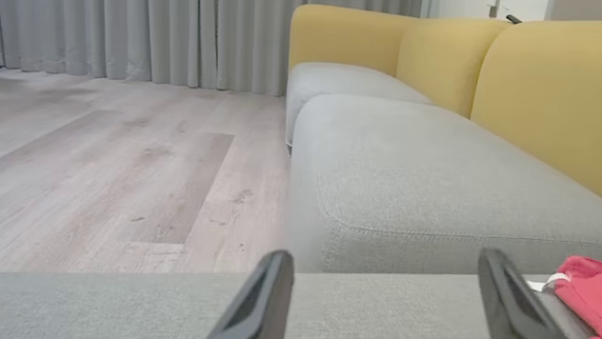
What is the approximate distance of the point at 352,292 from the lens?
14.65 inches

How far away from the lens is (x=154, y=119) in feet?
8.199

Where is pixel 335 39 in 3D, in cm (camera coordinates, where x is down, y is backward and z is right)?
(-75.0, -281.8, 21.2)

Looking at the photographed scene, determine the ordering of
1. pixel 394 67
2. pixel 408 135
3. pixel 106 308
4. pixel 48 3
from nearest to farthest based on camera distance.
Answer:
pixel 106 308 < pixel 408 135 < pixel 394 67 < pixel 48 3

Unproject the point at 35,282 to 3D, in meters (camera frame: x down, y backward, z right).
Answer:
(0.089, -0.387, -0.203)

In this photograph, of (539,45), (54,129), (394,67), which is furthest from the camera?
(394,67)

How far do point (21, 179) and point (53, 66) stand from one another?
2253 mm

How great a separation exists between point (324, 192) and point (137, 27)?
10.357 feet

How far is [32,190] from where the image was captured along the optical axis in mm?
1494

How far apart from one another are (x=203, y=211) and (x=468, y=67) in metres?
1.023

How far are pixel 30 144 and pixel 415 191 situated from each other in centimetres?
171.9

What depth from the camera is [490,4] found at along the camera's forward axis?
224.4 cm

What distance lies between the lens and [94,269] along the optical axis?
1088 millimetres

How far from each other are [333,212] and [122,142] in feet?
5.355

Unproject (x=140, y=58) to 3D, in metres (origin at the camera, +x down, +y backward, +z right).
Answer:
(-0.752, -3.547, -1.084)

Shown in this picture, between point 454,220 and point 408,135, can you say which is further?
point 408,135

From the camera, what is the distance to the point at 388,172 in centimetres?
74.2

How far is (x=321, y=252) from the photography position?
616 mm

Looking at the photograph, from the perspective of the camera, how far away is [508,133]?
129.6 cm

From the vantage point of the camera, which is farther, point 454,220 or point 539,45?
point 539,45

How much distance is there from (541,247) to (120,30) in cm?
343.9

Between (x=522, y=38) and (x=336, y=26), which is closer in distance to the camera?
(x=522, y=38)

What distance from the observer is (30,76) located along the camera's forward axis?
3284mm
